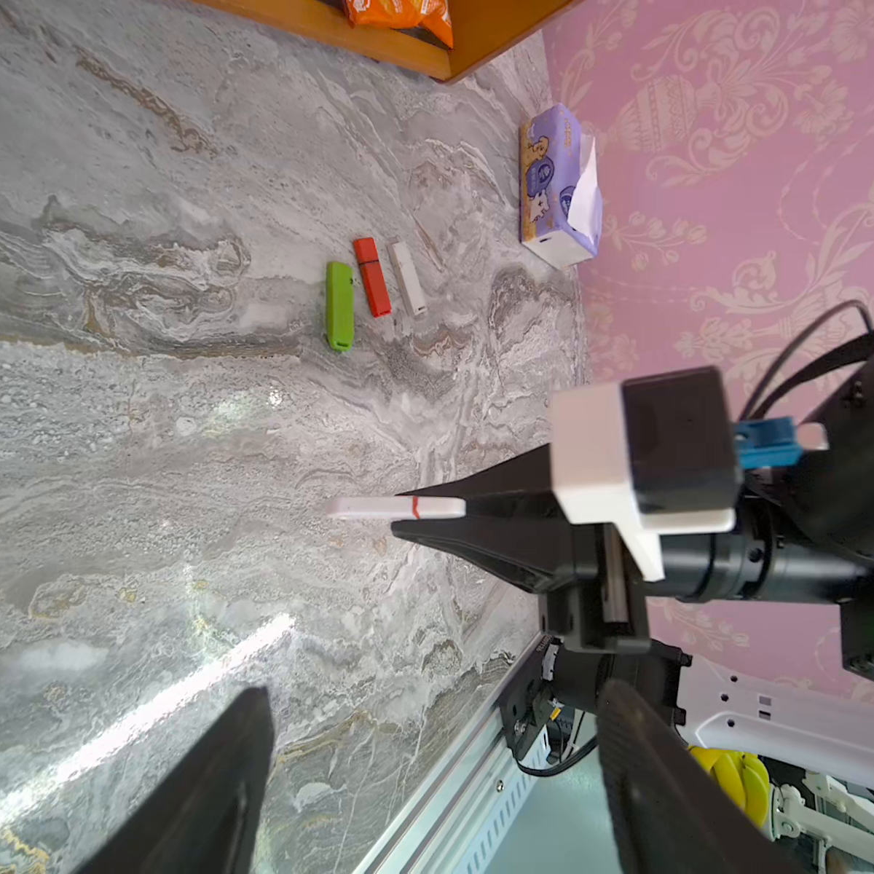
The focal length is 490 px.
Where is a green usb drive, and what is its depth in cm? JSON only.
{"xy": [337, 271], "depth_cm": 34.8}
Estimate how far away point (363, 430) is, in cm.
37.0
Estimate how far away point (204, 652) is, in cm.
27.2
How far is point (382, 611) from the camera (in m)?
0.375
